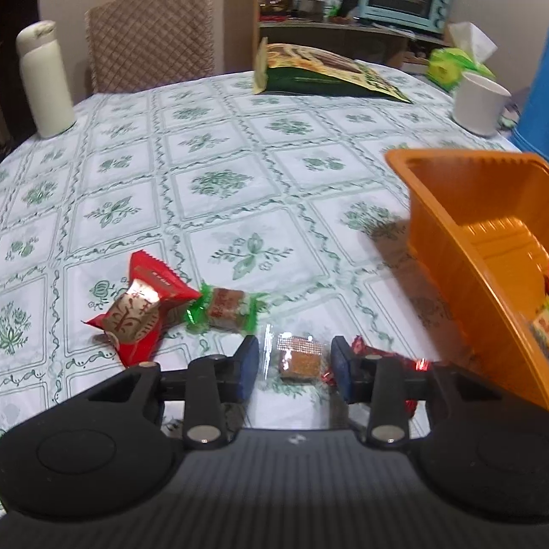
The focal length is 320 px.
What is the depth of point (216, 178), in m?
0.267
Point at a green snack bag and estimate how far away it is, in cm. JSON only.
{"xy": [219, 307], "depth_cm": 16.9}
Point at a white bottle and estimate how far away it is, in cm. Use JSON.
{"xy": [55, 99], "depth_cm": 30.6}
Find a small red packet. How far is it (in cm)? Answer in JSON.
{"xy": [132, 323], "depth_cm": 14.6}
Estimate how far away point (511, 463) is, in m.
0.042
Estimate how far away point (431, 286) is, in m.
0.205
